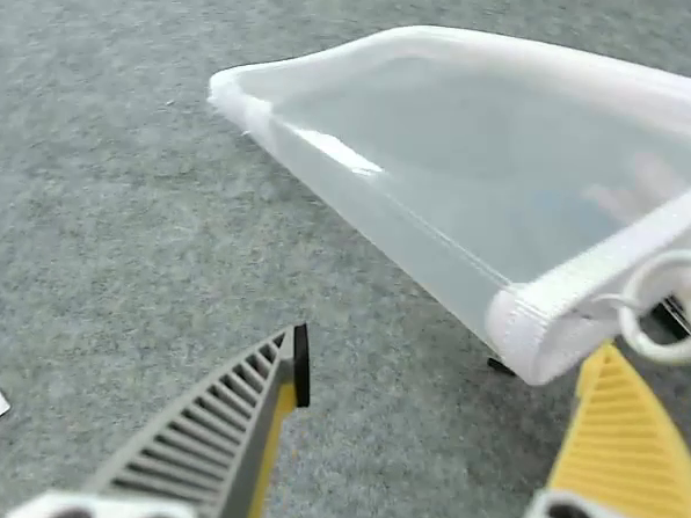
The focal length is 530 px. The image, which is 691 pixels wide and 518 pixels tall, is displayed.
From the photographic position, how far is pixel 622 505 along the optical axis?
0.077 meters

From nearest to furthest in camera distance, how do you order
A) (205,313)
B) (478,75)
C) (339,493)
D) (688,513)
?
1. (688,513)
2. (339,493)
3. (205,313)
4. (478,75)

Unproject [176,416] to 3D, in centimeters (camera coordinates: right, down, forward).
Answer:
(-3.0, 2.8, 9.4)

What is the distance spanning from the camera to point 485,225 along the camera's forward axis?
23.6cm

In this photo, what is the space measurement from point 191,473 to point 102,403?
0.570ft

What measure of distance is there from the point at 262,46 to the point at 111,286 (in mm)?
159

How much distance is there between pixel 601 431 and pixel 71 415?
0.717 ft

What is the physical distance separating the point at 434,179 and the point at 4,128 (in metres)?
0.236

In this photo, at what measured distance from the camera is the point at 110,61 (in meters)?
0.300

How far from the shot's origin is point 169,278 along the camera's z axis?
253 millimetres

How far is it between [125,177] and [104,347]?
89mm

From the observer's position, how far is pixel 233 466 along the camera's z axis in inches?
3.31

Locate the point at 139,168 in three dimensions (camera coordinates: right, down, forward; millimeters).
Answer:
(-109, -48, 275)

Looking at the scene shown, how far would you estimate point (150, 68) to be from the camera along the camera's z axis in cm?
29.8

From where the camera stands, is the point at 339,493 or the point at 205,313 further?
the point at 205,313

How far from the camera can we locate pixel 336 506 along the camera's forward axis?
0.709ft

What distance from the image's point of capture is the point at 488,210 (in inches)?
9.40

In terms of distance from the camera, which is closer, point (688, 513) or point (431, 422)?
point (688, 513)

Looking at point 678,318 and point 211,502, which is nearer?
point 211,502

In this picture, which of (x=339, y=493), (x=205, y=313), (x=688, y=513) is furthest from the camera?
(x=205, y=313)

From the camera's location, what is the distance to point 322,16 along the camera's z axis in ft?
1.015

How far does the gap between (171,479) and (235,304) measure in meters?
0.168

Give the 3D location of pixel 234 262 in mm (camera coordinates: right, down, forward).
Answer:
(-54, 2, 255)
